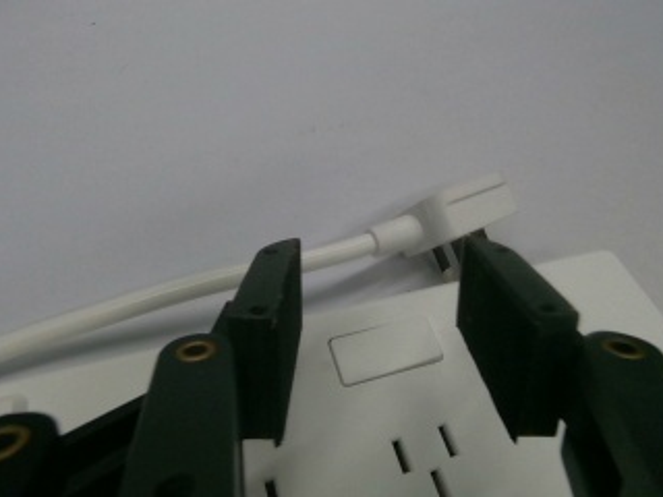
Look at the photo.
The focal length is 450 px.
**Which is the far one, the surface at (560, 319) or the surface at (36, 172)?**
the surface at (36, 172)

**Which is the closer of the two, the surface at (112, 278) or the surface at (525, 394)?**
the surface at (525, 394)

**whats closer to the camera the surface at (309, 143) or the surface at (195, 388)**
the surface at (195, 388)

